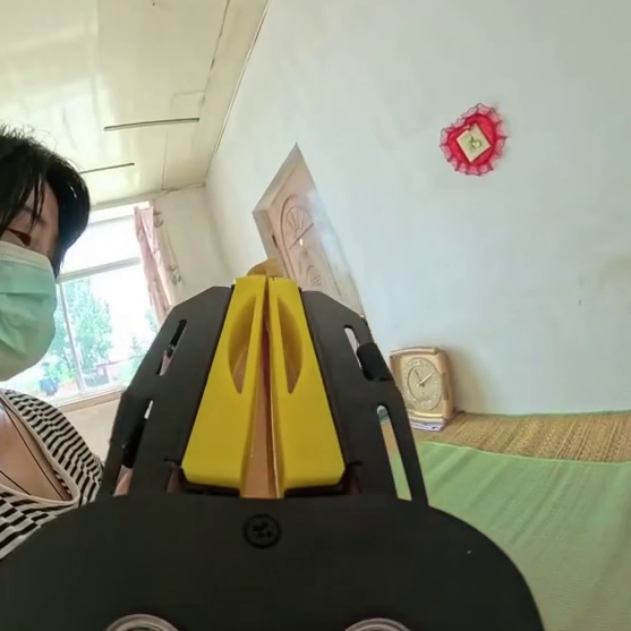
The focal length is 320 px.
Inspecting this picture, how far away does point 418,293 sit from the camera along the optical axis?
1.65 m

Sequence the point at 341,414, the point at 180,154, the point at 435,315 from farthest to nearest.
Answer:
1. the point at 180,154
2. the point at 435,315
3. the point at 341,414

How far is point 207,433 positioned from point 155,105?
336.5 centimetres

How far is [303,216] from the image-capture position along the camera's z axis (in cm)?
244.5

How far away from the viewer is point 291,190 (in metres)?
2.46

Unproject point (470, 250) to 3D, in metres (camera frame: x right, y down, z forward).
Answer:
(0.710, -0.275, 1.341)

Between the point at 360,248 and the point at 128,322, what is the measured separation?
302.0 cm

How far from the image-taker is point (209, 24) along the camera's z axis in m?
1.70

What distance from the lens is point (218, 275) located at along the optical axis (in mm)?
3827

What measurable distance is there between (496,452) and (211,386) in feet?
4.10

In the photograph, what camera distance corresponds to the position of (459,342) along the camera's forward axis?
144.9 cm

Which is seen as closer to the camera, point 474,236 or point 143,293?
point 474,236

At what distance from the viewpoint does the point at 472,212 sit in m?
1.28

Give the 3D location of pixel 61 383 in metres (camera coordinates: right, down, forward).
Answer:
(-2.879, 0.866, 2.861)

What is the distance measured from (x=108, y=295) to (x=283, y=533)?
4.23m

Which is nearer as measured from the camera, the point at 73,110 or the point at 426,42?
the point at 426,42

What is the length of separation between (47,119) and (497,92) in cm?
336.3

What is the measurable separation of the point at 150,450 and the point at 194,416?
0.042 ft

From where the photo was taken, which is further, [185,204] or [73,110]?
[185,204]

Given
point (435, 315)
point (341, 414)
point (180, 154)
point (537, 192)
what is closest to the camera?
point (341, 414)

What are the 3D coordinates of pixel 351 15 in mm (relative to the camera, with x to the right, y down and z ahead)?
(282, -1665, 1290)

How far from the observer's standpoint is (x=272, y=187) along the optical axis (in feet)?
8.62

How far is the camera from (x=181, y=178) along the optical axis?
3.64 m
